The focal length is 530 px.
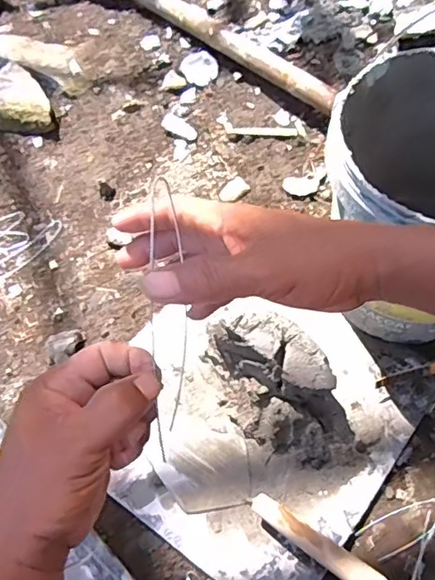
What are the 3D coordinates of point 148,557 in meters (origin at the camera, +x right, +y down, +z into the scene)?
(-0.088, 0.358, 0.703)

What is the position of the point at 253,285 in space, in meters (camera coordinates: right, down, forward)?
(0.021, -0.001, 0.286)

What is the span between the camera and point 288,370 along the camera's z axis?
702 millimetres

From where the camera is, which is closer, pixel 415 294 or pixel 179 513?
pixel 415 294

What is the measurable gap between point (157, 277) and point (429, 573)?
604mm

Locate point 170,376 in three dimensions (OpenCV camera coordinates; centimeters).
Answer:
(-6.5, 13.4, 82.2)

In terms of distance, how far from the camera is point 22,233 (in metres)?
1.040

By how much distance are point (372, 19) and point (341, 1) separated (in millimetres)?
80

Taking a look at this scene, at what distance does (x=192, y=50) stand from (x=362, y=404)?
82.6 centimetres

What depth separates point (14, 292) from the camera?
3.216 ft

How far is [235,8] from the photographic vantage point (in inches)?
47.88

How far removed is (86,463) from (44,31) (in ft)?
4.064

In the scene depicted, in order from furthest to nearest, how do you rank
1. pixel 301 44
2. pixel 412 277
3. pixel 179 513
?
pixel 301 44, pixel 179 513, pixel 412 277

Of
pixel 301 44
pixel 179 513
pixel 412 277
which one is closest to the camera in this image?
pixel 412 277

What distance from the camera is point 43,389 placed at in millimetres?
330

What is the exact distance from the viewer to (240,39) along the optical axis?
45.08 inches

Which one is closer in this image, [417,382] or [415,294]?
[415,294]

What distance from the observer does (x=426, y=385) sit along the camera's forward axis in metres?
0.772

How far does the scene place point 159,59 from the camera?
119.9 centimetres

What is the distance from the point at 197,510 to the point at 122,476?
0.373 feet

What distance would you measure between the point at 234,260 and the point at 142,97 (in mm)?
957

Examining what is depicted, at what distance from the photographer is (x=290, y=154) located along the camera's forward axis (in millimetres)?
1047
